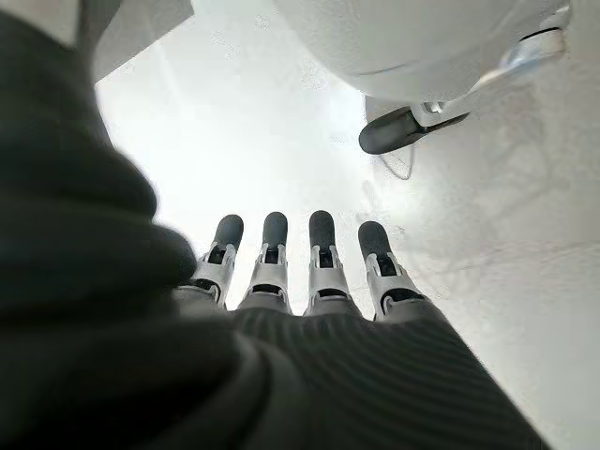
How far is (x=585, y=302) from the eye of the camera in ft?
1.20

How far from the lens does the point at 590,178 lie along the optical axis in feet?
1.14
